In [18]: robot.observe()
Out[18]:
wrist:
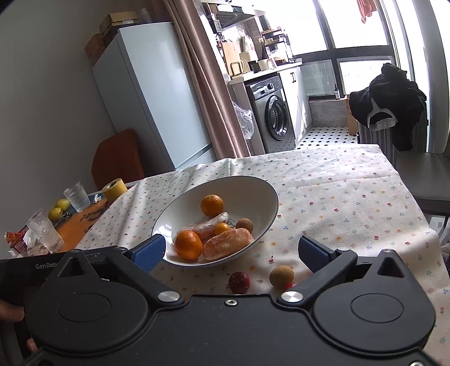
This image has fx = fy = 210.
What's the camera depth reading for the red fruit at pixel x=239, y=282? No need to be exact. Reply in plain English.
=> By my estimate, the red fruit at pixel x=239, y=282 is 9 inches from the camera.
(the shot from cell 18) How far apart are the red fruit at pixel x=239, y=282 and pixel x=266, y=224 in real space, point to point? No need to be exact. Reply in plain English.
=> Measured point to point, the red fruit at pixel x=239, y=282 and pixel x=266, y=224 are 3 inches apart.
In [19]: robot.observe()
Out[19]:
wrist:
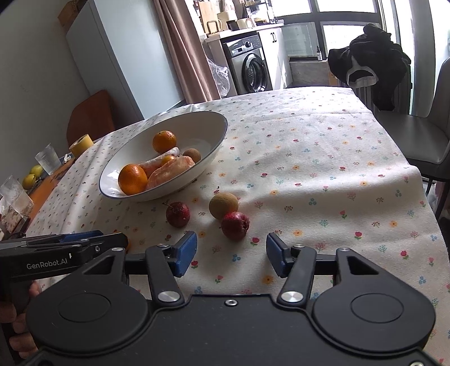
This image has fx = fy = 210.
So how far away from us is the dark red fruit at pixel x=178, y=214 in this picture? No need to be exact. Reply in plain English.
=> The dark red fruit at pixel x=178, y=214 lies at roughly 8 inches from the camera.
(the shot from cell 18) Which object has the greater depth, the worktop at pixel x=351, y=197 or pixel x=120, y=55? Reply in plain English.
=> Between the worktop at pixel x=351, y=197 and pixel x=120, y=55, the object deeper in the scene is pixel x=120, y=55.
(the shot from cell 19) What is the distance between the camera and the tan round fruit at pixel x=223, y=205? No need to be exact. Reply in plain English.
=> The depth at the tan round fruit at pixel x=223, y=205 is 7 inches.
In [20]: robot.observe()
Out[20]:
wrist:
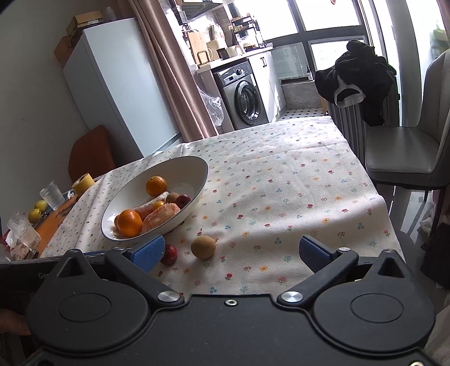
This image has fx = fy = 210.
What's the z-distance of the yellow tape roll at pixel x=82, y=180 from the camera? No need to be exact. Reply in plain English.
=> The distance between the lens and the yellow tape roll at pixel x=82, y=180 is 22 inches.
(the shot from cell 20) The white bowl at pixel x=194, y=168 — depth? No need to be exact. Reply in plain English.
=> Measured from the camera, the white bowl at pixel x=194, y=168 is 14 inches away.
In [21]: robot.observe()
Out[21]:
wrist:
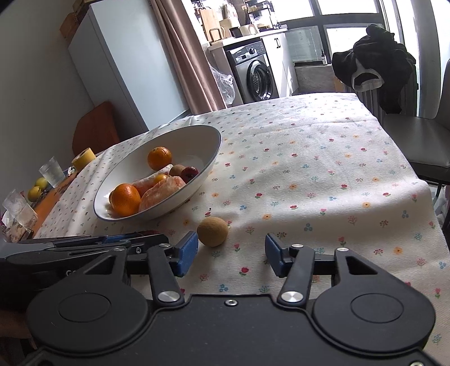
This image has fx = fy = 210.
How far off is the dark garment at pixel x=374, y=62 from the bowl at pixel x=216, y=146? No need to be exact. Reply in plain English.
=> Between the bowl at pixel x=216, y=146 and the dark garment at pixel x=374, y=62, the distance is 37 inches.
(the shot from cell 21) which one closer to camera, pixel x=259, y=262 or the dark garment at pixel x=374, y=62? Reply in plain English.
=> Out of pixel x=259, y=262 and the dark garment at pixel x=374, y=62, closest to the camera is pixel x=259, y=262.
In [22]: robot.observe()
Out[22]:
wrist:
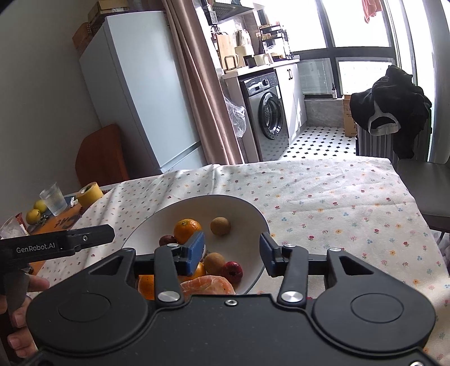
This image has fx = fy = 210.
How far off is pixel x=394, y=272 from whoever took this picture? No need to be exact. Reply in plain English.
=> From where the picture was taken, pixel x=394, y=272 is about 6 inches away.
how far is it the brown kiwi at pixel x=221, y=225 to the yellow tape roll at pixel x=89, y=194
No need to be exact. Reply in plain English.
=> A string stretched from the brown kiwi at pixel x=221, y=225 to the yellow tape roll at pixel x=89, y=194 would measure 17 inches.
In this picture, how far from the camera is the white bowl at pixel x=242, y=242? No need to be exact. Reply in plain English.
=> In camera coordinates, the white bowl at pixel x=242, y=242 has a depth of 10 inches.
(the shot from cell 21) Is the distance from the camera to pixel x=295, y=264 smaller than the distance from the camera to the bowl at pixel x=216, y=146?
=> Yes.
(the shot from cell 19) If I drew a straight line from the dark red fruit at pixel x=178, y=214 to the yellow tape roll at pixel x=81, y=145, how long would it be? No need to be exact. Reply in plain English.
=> The real-world distance between the dark red fruit at pixel x=178, y=214 and the yellow tape roll at pixel x=81, y=145 is approximately 21 inches.
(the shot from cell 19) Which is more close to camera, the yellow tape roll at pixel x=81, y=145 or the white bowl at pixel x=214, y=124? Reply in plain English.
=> Depth-wise, of the yellow tape roll at pixel x=81, y=145 and the white bowl at pixel x=214, y=124, the nearer is the white bowl.
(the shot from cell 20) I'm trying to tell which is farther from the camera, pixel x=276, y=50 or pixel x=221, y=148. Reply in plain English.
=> Between pixel x=276, y=50 and pixel x=221, y=148, the object deeper in the scene is pixel x=276, y=50.
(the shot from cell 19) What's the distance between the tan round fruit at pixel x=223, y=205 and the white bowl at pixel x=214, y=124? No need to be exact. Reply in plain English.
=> Measured point to point, the tan round fruit at pixel x=223, y=205 and the white bowl at pixel x=214, y=124 are 6 inches apart.
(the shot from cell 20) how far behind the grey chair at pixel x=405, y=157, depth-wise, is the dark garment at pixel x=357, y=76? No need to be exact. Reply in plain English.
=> How much farther the dark garment at pixel x=357, y=76 is than the grey chair at pixel x=405, y=157 from the camera: 6 inches.
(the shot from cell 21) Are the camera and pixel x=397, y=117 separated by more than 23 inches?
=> Yes.
